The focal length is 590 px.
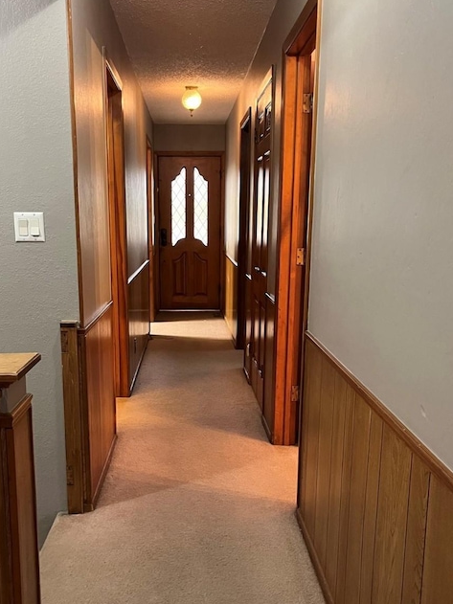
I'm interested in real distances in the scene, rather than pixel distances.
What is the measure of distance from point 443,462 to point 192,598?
1.24 metres

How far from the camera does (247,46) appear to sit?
4137 millimetres

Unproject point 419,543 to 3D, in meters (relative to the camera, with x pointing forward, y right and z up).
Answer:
(1.21, 0.40, -0.50)

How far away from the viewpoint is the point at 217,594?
1.99 meters

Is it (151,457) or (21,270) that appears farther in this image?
(151,457)

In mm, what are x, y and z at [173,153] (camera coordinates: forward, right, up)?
(7634, -678, 1886)

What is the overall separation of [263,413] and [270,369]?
16.2 inches

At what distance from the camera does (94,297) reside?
2756mm

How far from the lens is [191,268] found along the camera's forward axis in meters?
8.03

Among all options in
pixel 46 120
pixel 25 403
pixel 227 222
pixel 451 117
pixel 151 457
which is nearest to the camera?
pixel 451 117

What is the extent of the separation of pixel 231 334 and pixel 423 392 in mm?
5276

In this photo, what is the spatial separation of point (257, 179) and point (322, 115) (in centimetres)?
214

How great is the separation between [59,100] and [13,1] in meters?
0.39

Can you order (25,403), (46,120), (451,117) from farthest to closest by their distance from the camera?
(46,120) > (25,403) > (451,117)

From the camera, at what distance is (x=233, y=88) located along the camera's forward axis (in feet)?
18.0

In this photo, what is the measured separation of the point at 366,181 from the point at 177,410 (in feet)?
8.67

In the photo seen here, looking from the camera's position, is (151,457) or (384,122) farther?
(151,457)

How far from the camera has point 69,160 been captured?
7.70 ft

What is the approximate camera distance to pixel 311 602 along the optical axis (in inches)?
77.5

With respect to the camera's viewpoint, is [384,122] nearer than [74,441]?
Yes

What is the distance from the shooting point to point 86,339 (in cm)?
250

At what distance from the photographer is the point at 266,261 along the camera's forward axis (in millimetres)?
3814

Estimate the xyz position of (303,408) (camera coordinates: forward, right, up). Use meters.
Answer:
(2.49, 0.32, -0.45)
